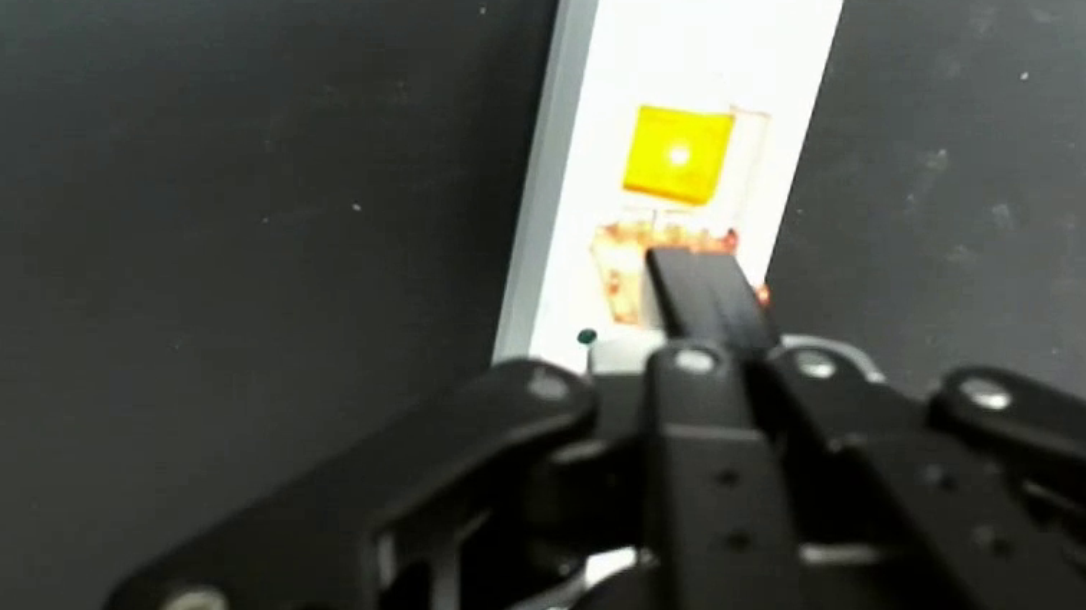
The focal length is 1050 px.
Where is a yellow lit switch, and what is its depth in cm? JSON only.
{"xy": [680, 154], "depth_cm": 22.7}
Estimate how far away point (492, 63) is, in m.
0.25
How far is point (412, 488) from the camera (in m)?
0.10
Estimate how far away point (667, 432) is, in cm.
10.8
